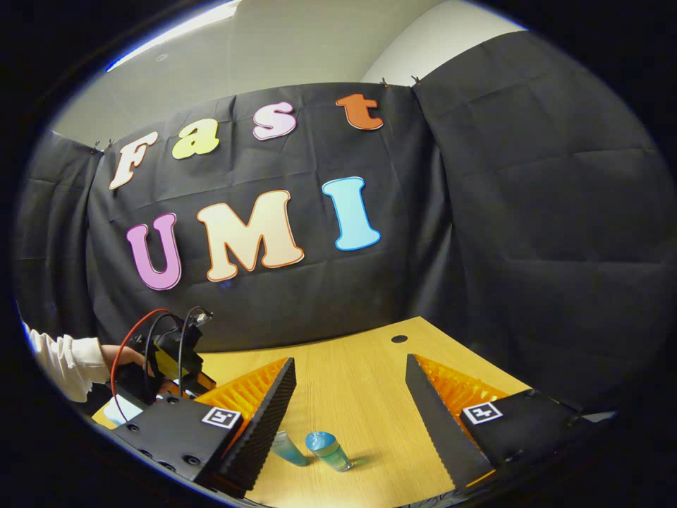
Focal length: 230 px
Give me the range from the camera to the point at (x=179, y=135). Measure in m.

about 0.773 m

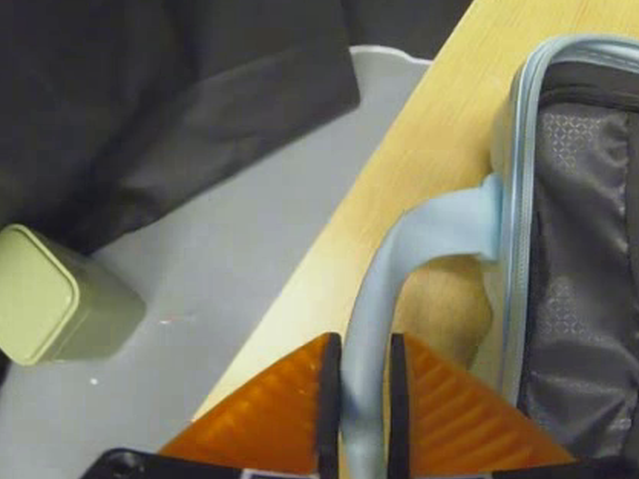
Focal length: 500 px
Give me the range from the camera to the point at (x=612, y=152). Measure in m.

about 0.194 m

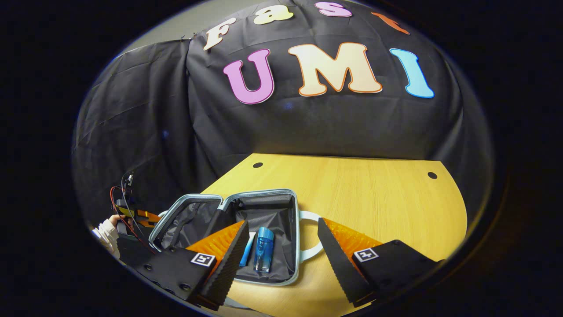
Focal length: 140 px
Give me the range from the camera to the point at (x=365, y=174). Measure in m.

about 0.511 m

